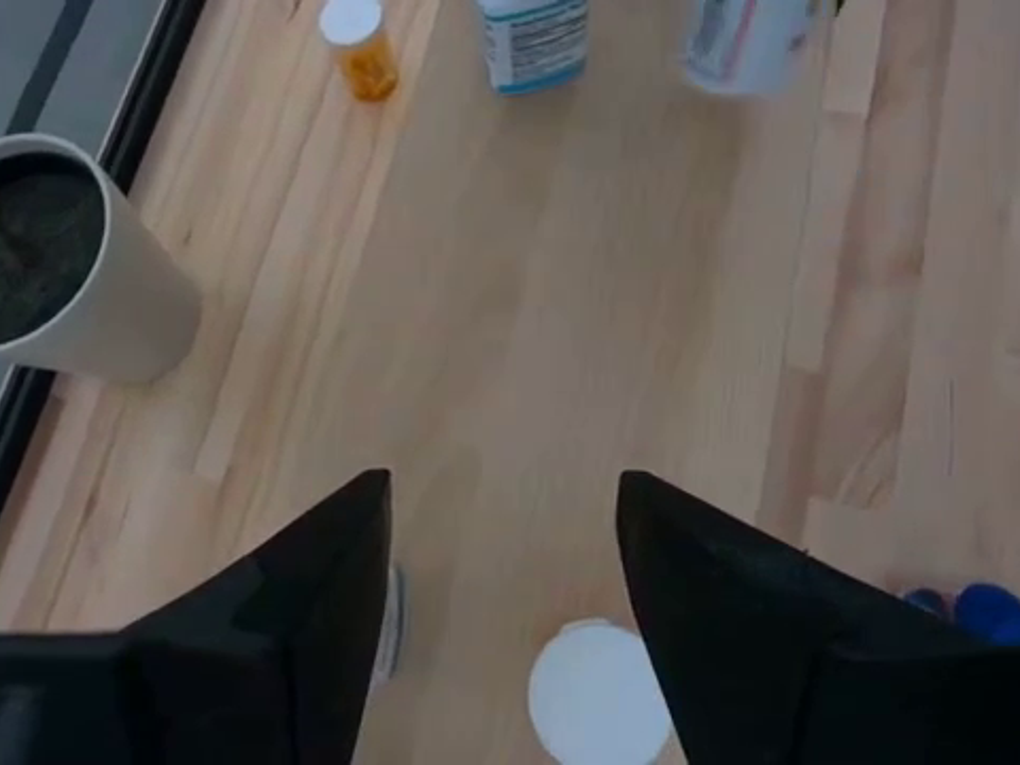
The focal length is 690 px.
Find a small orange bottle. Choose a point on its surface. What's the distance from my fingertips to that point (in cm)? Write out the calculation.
Where the fingertips would meet: pixel (516, 509), depth ~ 11.0 cm
Small orange bottle: pixel (366, 60), depth ~ 48.8 cm
Forward = object depth - fingertip depth = 48.8 - 11.0 = 37.8 cm
Right of the fingertips ~ -7.2 cm
Down from the fingertips ~ -25.3 cm
Total distance = sqrt(forward**2 + right**2 + down**2) = sqrt(37.8**2 + (-7.2)**2 + (-25.3)**2) = 46.1 cm
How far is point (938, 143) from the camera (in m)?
0.462
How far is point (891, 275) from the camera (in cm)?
44.5
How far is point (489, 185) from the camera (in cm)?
33.2
